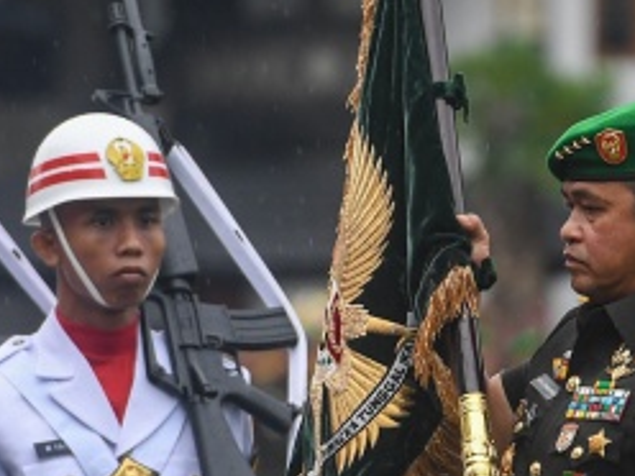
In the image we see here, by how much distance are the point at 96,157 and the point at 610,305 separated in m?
3.53

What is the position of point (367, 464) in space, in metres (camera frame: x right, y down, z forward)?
(0.09, 0.43, 13.62)

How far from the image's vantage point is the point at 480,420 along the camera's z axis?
12.6m

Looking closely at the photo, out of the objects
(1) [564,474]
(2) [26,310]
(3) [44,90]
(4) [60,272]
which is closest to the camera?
(1) [564,474]

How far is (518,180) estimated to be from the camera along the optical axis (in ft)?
208

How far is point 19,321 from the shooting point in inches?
2192

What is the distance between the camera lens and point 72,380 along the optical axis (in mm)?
15474

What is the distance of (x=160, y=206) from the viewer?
1586 centimetres

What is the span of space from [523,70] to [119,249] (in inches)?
1893

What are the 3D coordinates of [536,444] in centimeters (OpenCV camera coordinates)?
(37, 35, 1234)

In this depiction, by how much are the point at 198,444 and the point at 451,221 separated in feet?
8.75

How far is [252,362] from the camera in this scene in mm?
44126

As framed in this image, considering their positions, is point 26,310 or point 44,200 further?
point 26,310

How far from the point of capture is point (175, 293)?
17.1 meters

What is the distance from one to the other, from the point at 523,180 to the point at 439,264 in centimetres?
5039

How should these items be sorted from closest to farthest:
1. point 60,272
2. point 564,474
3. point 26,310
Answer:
1. point 564,474
2. point 60,272
3. point 26,310

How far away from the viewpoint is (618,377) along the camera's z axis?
12067 millimetres

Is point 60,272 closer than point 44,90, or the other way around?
point 60,272

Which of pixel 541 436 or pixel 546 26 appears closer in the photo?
pixel 541 436

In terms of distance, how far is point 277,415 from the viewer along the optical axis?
16595 millimetres

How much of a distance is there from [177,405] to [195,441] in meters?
0.18

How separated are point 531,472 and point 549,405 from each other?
0.14 meters

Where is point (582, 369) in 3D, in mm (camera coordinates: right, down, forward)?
(454, 226, 12348)
